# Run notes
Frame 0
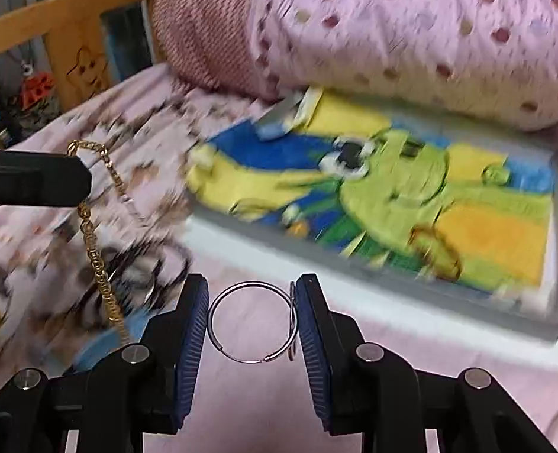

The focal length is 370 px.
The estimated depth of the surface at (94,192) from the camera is 14.6 inches.
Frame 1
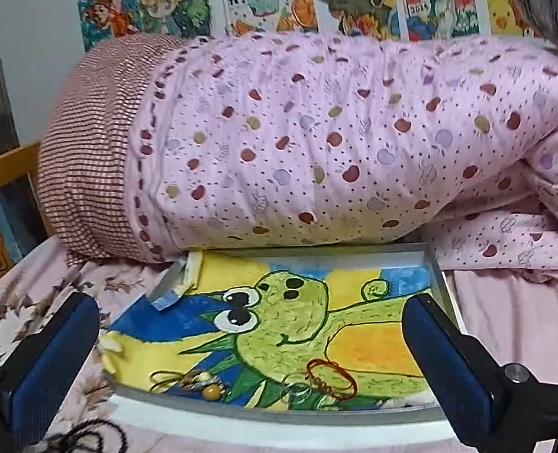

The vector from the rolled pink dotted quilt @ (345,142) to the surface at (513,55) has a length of 9.9 inches.
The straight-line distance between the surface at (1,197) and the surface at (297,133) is 65.2 inches.
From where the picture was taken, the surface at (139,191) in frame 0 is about 14.6 inches away.
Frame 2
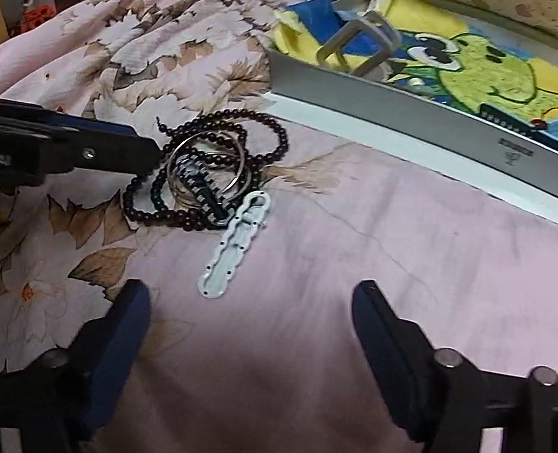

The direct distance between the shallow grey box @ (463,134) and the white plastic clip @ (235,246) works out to 6.0 inches.
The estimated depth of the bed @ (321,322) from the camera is 5.6 inches.
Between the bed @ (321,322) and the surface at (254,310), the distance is 1.1 inches.
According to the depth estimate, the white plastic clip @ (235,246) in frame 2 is 6.5 inches from the camera.
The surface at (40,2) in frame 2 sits 57.2 inches from the camera.
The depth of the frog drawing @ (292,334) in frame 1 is 15.7 inches.
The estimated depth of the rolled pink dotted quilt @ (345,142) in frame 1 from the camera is 15.7 inches.
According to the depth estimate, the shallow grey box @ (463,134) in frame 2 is 7.8 inches from the camera.
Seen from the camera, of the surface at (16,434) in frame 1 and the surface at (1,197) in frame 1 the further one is the surface at (1,197) in frame 1.
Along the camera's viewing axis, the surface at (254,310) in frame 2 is 5.7 inches out.
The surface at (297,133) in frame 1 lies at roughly 16.7 inches from the camera.
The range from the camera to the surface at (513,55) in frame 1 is 13.7 inches.
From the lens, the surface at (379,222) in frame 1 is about 16.4 inches away.
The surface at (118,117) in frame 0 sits 20.2 inches from the camera.
